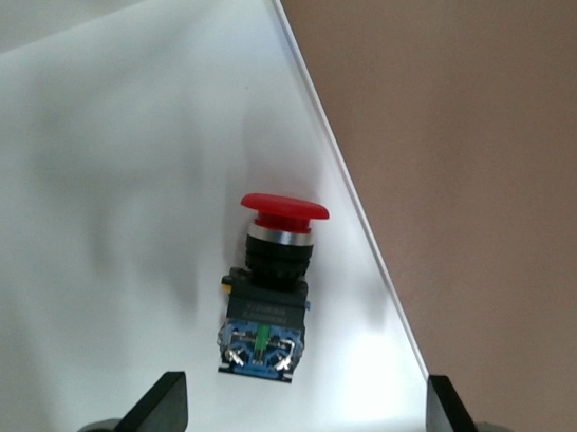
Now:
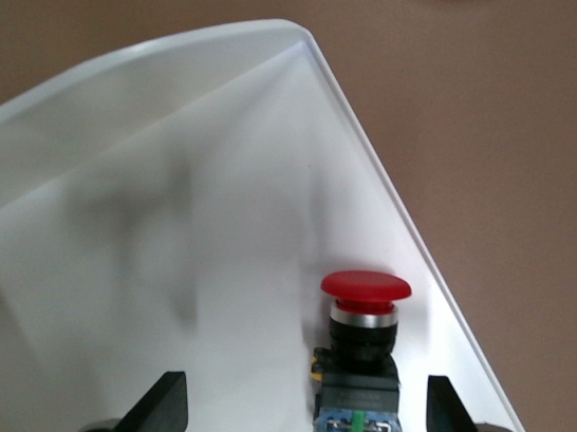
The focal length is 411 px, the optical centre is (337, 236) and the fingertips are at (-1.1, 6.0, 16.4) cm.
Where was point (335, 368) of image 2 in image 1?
[246, 282]
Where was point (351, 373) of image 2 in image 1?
[260, 287]
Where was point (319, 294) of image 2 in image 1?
[239, 210]
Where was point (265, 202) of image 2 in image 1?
[197, 116]
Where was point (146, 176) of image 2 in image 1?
[79, 70]
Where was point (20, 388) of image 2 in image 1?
out of view
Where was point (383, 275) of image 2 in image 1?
[306, 201]
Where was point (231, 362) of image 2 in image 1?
[149, 272]
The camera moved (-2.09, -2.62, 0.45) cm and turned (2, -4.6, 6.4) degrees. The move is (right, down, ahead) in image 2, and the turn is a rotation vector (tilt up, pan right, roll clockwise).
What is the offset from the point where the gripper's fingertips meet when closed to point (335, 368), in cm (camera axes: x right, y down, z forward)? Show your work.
In image 1: (246, 282)
Lens distortion: small
Without the rotation = (246, 282) rotated by (-2, 4.6, -6.4) degrees = (286, 304)
Parallax in y = 304 − 368 = -64 px
Pixels from centre = 304 − 236 = 68 px
Depth = (focal length × move down − pixels from centre × move ahead) ÷ parallax = (411 × (-2.62) − 68 × 0.45) ÷ (-64) = (-1076.82 − 30.6) ÷ (-64) = -1107.42 ÷ (-64) = 17.3 cm
Right of the camera = (x − centre x) × depth ÷ focal length = (335 − 337) × 17.3 ÷ 411 = -0.1 cm
Down from the camera = (y − centre y) × depth ÷ focal length = (368 − 236) × 17.3 ÷ 411 = 5.6 cm
Offset = (right, down, depth) − fingertips = (-0.1, 5.6, 17.3) − (-1.1, 6.0, 16.4) = (1.0, -0.4, 0.9) cm
Is that point where the fingertips would close? maybe
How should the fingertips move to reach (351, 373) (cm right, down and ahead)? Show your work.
In image 1: (260, 287)
Lens distortion: small
Without the rotation = (260, 287) rotated by (-2, 4.6, -6.4) degrees = (300, 307)
Parallax in y = 307 − 373 = -66 px
Pixels from centre = 307 − 236 = 71 px
Depth = (focal length × move down − pixels from centre × move ahead) ÷ parallax = (411 × (-2.62) − 71 × 0.45) ÷ (-66) = (-1076.82 − 31.95) ÷ (-66) = -1108.77 ÷ (-66) = 16.8 cm
Right of the camera = (x − centre x) × depth ÷ focal length = (351 − 337) × 16.8 ÷ 411 = 0.6 cm
Down from the camera = (y − centre y) × depth ÷ focal length = (373 − 236) × 16.8 ÷ 411 = 5.6 cm
Offset = (right, down, depth) − fingertips = (0.6, 5.6, 16.8) − (-1.1, 6.0, 16.4) = (1.7, -0.4, 0.4) cm
Is that point where the fingertips would close? yes
